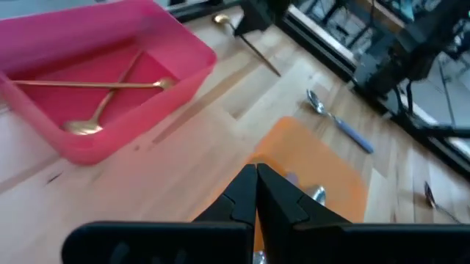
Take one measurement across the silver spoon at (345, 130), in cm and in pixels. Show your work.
Real size ~ 15.7 cm
Endpoints: (307, 95), (371, 153)
Size in pixels = sqrt((371 - 307)**2 + (153 - 95)**2) = 86 px
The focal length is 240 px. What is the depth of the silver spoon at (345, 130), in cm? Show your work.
Depth = focal length * real size / size in pixels = 240 * 15.7 / 86 = 43.8 cm
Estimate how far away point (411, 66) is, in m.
0.46
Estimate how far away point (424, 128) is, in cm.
52.8
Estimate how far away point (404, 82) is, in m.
0.50
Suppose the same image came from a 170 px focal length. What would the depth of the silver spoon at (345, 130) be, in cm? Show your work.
Depth = focal length * real size / size in pixels = 170 * 15.7 / 86 = 31.0 cm
